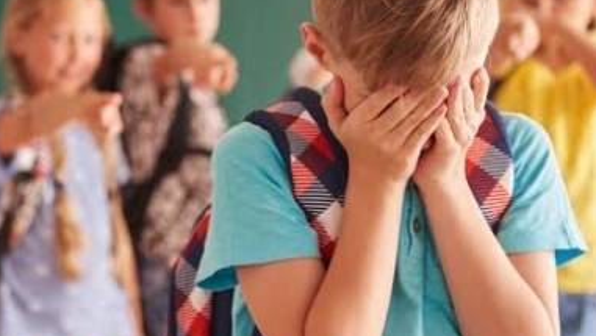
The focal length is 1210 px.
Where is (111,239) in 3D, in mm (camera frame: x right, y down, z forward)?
(-378, 146, 2439)

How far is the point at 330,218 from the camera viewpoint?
111cm

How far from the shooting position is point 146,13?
283 cm

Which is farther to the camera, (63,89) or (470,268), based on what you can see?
(63,89)

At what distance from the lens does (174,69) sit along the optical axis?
2584 mm

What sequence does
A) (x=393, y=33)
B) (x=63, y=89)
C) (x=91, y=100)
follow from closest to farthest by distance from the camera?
(x=393, y=33) < (x=91, y=100) < (x=63, y=89)

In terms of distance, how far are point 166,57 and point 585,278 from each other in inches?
38.8

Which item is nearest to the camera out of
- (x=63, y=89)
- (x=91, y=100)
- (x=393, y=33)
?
(x=393, y=33)

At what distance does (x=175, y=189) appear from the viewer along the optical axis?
257cm

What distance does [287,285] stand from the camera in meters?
1.09

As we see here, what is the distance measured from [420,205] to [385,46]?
166mm

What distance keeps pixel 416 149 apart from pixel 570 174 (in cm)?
155

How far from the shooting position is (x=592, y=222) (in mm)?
2538

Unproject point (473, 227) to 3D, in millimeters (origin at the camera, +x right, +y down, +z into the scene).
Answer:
(155, 53, 1094)

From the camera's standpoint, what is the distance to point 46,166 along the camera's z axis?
2.34 metres

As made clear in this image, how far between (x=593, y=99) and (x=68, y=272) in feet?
3.81

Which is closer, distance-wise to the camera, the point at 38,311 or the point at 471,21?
the point at 471,21

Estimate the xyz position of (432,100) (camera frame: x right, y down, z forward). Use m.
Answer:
(0.12, -0.06, 1.08)

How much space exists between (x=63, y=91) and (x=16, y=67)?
0.15 meters

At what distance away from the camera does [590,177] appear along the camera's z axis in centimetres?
256

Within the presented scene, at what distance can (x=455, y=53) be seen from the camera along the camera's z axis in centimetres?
108

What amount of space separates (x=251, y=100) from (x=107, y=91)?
1.42 metres
